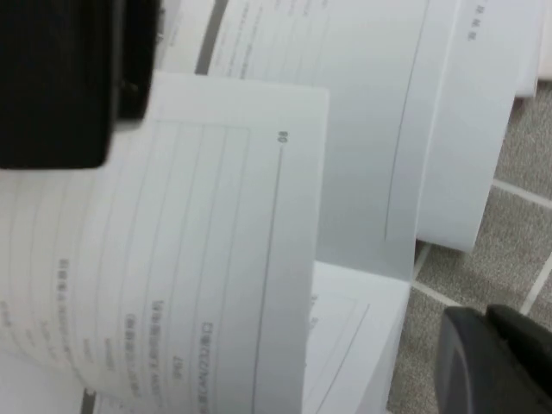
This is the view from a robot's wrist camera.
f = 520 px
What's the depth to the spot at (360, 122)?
9.3 in
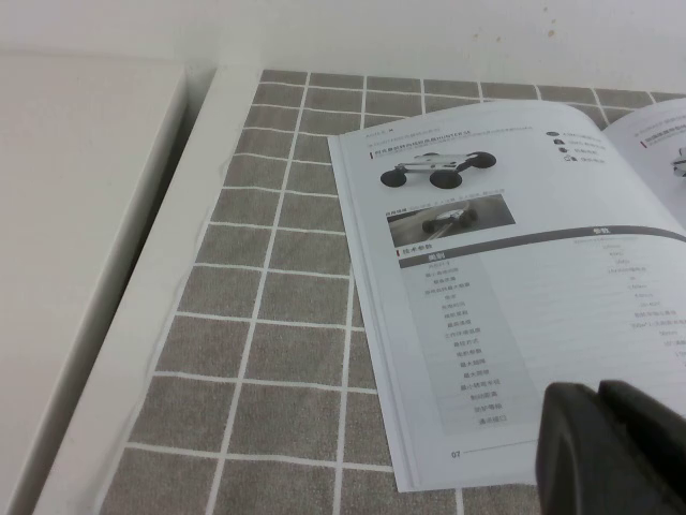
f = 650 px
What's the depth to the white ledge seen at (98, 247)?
15.3 in
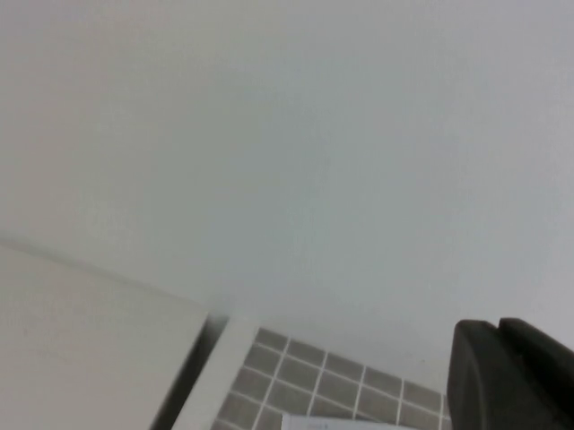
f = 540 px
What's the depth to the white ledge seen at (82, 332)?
25.0 in
